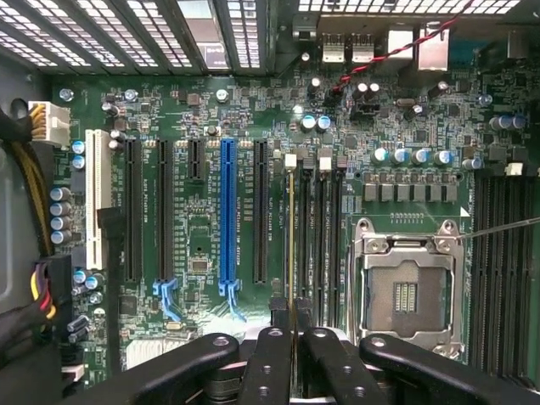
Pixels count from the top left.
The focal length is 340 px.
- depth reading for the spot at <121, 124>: 214mm.
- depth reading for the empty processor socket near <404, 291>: 217mm.
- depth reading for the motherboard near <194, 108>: 217mm.
